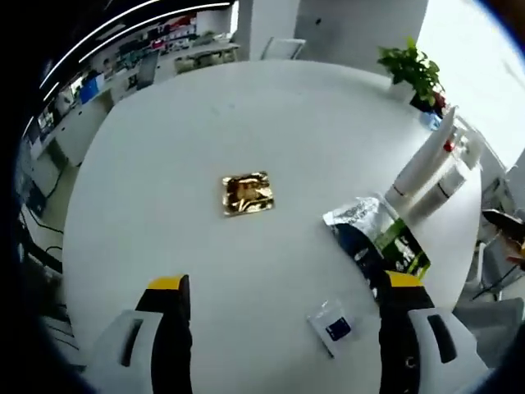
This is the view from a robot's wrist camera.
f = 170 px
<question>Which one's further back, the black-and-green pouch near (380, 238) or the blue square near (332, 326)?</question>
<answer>The black-and-green pouch</answer>
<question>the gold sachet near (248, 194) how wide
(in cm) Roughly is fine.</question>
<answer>6 centimeters</answer>
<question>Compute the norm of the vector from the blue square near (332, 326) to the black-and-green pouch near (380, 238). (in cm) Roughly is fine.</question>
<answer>12 centimeters</answer>
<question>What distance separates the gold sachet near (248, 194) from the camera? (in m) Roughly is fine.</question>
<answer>0.22 meters</answer>
